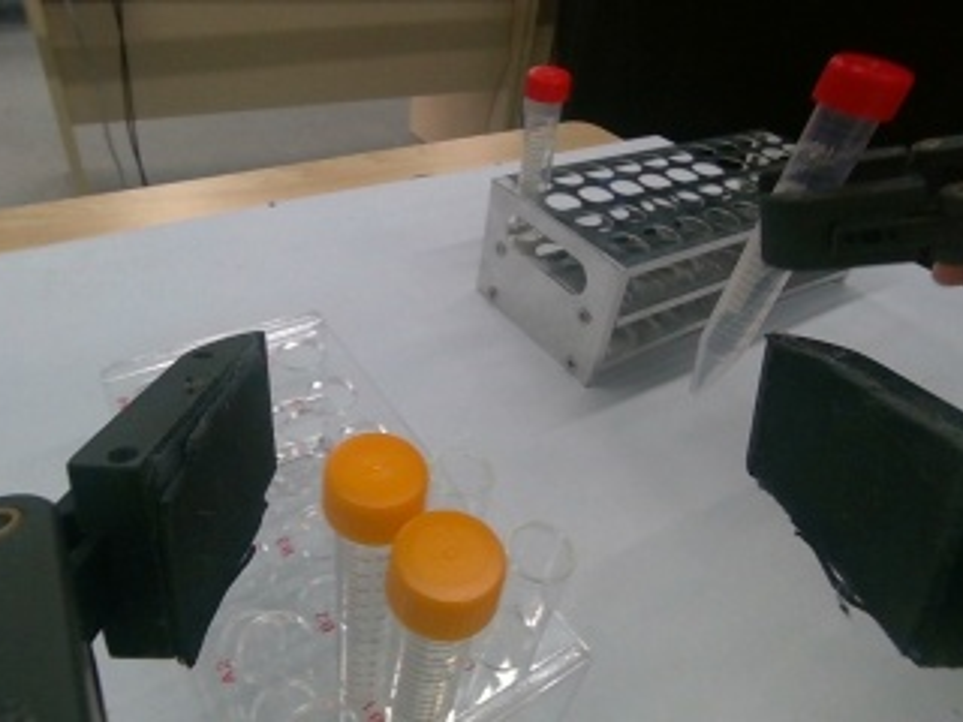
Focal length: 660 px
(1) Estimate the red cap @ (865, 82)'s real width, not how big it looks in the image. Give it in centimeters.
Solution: The red cap @ (865, 82) is approximately 2.0cm in width.
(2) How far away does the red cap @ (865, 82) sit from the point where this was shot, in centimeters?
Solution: The red cap @ (865, 82) is at a depth of 16.8cm.
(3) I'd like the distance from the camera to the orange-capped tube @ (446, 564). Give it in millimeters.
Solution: From where the picture was taken, the orange-capped tube @ (446, 564) is about 113mm away.
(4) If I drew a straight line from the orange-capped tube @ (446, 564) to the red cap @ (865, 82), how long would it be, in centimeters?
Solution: The vector from the orange-capped tube @ (446, 564) to the red cap @ (865, 82) has a length of 16.2cm.
